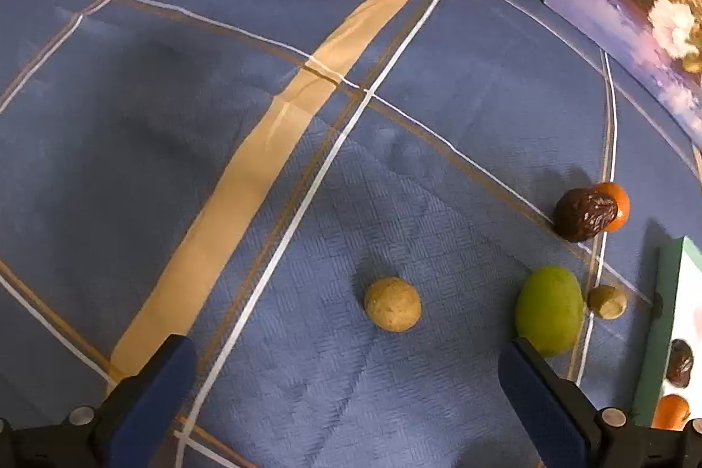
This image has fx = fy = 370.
Measured against the small round tan fruit at pixel (393,303), does the smooth green oval fruit at pixel (548,309) sit left or right in the frame?
right

Is the width of the small round tan fruit at pixel (393,303) under 1.3 centimeters?
No

